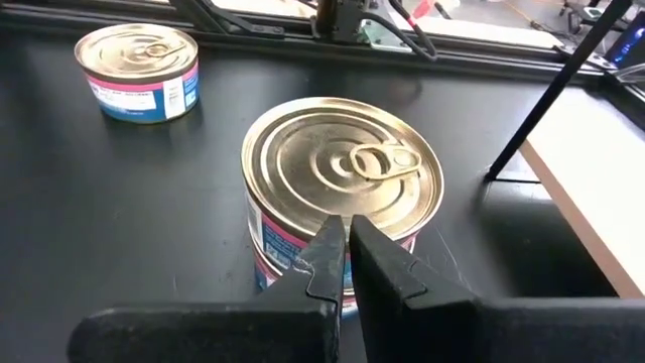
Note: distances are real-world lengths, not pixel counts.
How far off is pixel (527, 64) from pixel (407, 198)?
0.406 meters

Where along the depth axis is pixel (178, 22), counting from the camera?
0.343 meters

What is the depth value of pixel (385, 97)?
0.339 meters

Camera-to-pixel (128, 236) range?
0.190 meters

i need the depth for pixel (272, 243)
0.123 meters

Tell me how far into the scene pixel (527, 64) sits, measured from the camera.
0.421 meters

